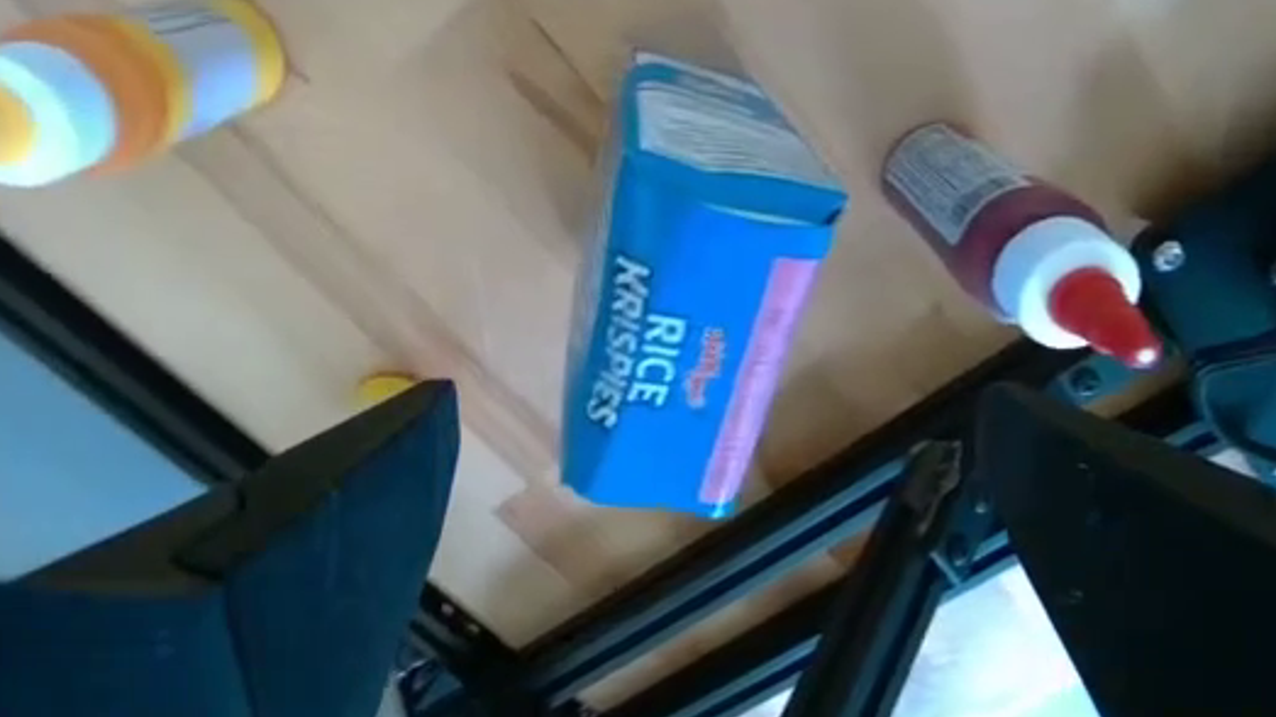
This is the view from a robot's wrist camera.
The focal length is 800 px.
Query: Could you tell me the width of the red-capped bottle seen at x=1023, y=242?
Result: 3.3 cm
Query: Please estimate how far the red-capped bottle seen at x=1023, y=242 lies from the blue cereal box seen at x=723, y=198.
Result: 8.8 cm
